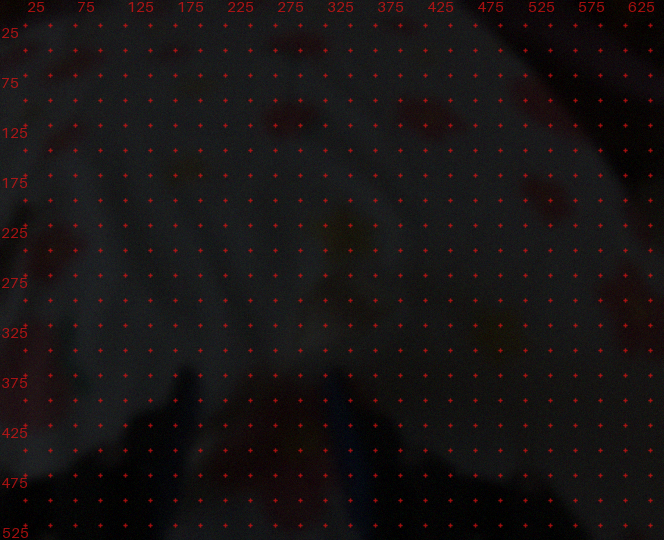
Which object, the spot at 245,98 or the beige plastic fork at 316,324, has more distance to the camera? Probably the spot at 245,98.
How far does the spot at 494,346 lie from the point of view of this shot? 14.3cm or so.
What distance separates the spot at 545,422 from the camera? That's 12.7cm.
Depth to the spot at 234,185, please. Its depth is about 17.8cm.
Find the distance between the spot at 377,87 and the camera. Maybe 23.3cm.
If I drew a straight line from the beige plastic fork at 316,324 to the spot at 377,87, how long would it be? Looks like 16.7cm.
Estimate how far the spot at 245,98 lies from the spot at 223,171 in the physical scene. It comes to 6.4cm.
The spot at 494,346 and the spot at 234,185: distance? They're about 13.1cm apart.
